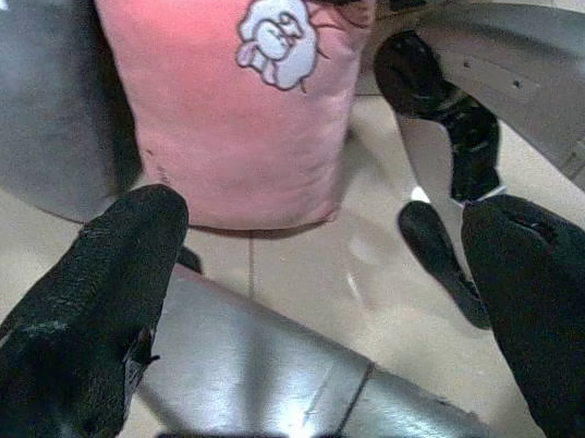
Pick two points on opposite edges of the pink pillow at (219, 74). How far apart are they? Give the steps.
True span ≈ 23.2 cm
Opposite edges: (119, 69), (354, 82)
Apparent span = sqrt((354 - 119)^2 + (82 - 69)^2) = 235 px
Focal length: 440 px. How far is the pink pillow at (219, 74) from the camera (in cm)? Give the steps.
Depth = focal length * true span / apparent span = 440 * 23.2 / 235 = 43.4 cm
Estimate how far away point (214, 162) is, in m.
0.479
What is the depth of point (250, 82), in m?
0.405
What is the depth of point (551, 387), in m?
0.074
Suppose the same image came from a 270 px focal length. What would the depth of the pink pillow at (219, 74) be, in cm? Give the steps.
Depth = focal length * true span / apparent span = 270 * 23.2 / 235 = 26.7 cm
